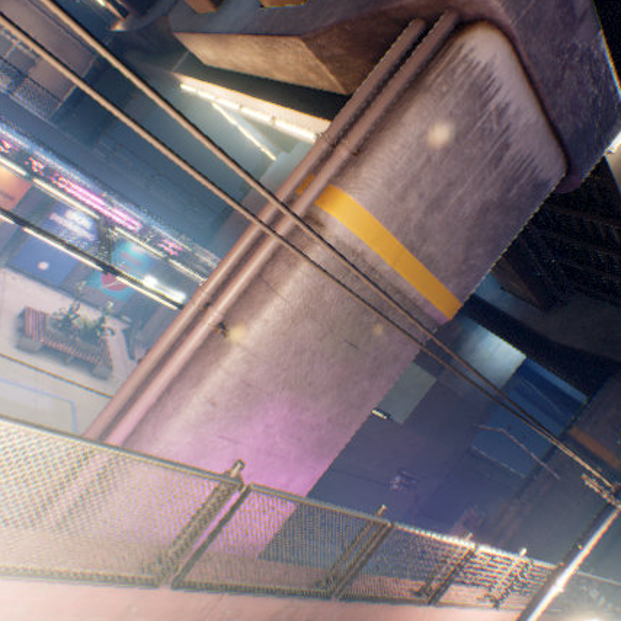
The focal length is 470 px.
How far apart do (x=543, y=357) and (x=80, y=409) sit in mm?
17826

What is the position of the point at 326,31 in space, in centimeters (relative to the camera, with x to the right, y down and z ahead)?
(26, -451, 696)

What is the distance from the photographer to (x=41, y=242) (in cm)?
2390

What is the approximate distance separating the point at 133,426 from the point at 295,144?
2376 cm

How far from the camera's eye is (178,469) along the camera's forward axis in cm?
401

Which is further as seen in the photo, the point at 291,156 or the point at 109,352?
the point at 291,156

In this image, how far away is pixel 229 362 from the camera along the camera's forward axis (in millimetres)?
6019

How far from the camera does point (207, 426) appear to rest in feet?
20.5

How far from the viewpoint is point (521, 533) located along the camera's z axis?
15.7 m

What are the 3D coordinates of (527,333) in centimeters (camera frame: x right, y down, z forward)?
(874, 84, 1875)

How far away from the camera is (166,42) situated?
19196mm

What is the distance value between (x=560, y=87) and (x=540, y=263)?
34.0 ft

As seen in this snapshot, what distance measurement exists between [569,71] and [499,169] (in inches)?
64.6

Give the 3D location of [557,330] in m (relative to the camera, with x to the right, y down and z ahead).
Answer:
(8.83, 0.65, 16.56)

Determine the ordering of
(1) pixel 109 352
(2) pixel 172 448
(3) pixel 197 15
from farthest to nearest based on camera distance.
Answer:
(1) pixel 109 352
(3) pixel 197 15
(2) pixel 172 448

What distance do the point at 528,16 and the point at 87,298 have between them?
26196 mm

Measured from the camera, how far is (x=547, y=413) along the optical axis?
67005 millimetres

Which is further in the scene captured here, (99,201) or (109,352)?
(109,352)

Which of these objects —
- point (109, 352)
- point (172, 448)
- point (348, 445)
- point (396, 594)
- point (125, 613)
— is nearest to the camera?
point (125, 613)

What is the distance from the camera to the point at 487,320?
2007 centimetres

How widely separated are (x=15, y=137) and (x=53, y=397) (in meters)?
9.46

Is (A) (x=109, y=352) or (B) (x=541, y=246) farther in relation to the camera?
(A) (x=109, y=352)

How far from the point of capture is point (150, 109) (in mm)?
41460
